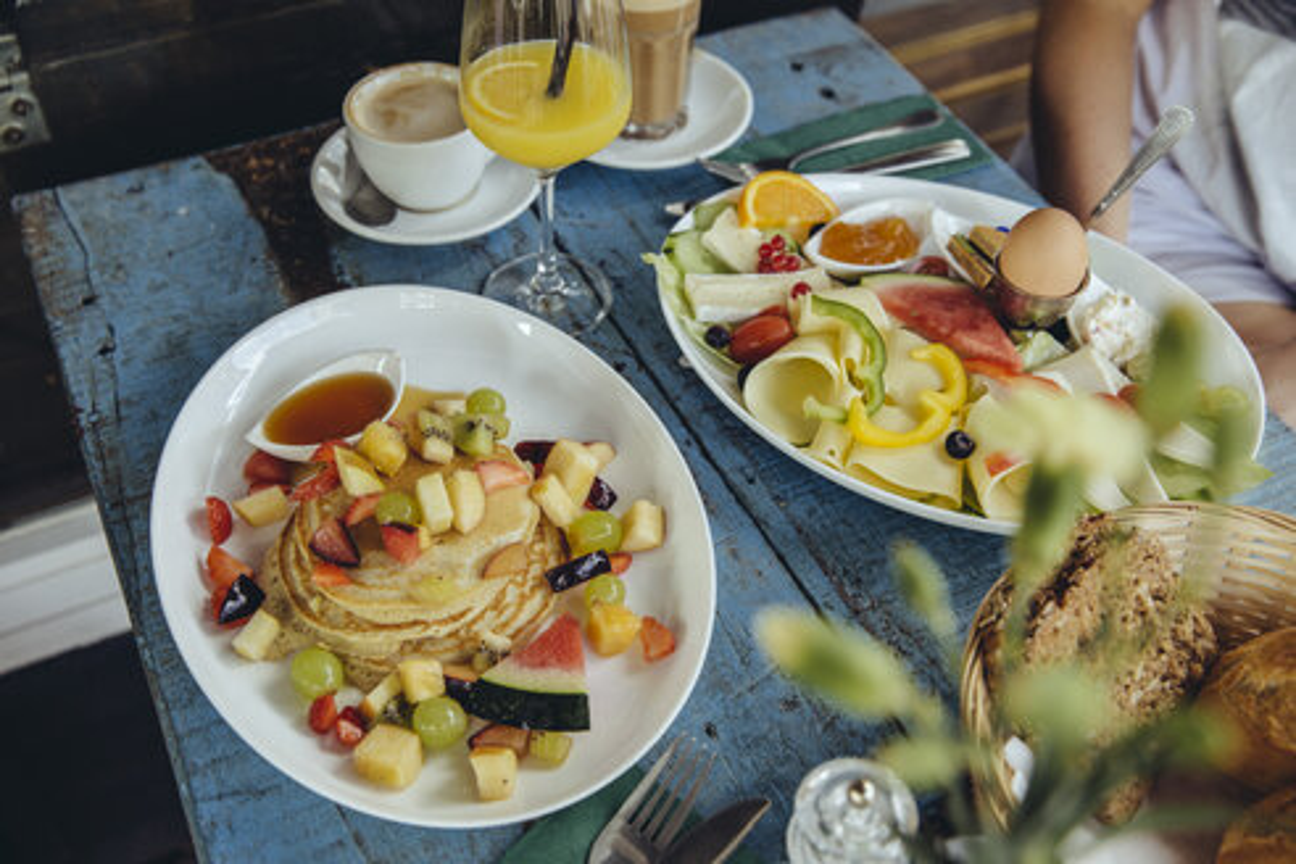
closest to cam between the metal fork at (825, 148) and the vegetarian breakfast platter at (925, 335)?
That would be the vegetarian breakfast platter.

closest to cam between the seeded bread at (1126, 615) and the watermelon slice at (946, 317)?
That would be the seeded bread.

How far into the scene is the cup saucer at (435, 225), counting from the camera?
About 84.6 centimetres from the camera.

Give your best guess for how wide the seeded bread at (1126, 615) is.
9.6 centimetres wide.

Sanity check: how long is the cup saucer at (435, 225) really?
I'd say 13.8 centimetres.

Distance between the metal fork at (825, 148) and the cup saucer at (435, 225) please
Looks like 27.5 centimetres.

